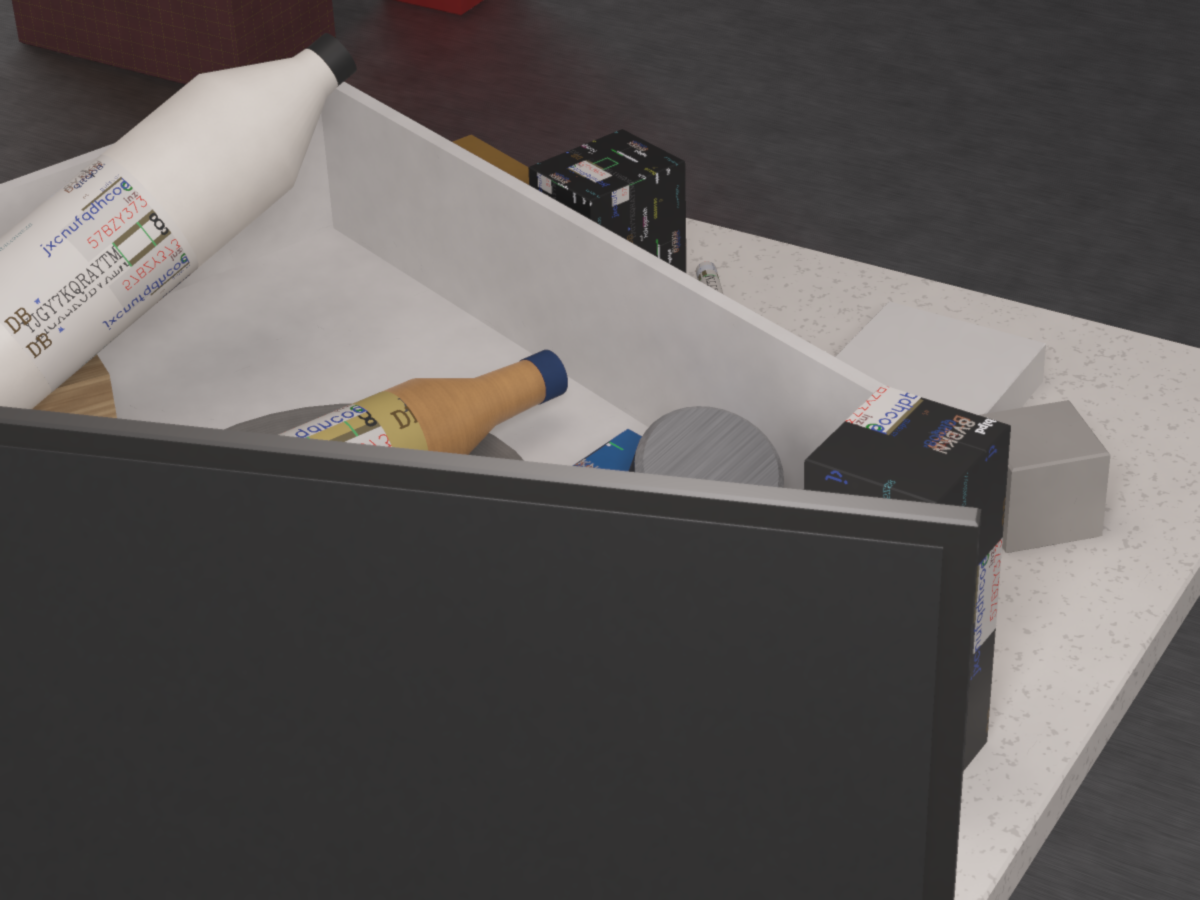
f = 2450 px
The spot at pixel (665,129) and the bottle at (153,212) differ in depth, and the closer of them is the bottle at (153,212).
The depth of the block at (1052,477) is 1.38 meters.
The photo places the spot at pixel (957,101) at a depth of 3.42 meters.
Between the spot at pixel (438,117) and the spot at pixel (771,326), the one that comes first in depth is the spot at pixel (771,326).
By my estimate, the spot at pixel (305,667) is 0.73 meters from the camera.
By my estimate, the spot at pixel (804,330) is 1.61 meters from the camera.
